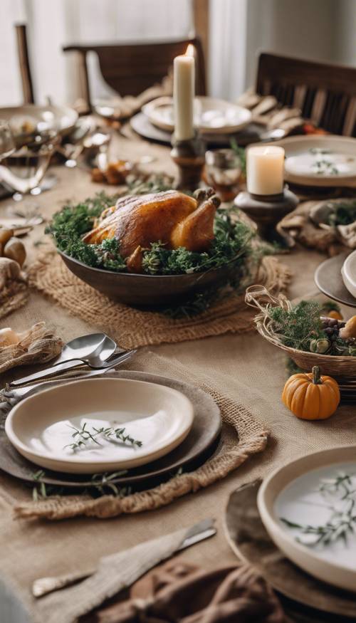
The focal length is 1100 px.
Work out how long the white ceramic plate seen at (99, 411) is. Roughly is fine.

That's around 23 cm.

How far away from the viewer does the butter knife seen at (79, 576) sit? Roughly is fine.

That's 120 cm.

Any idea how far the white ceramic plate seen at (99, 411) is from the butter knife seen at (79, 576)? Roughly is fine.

Around 26 cm.

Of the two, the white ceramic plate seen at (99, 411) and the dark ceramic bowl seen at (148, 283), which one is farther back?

That's the dark ceramic bowl.

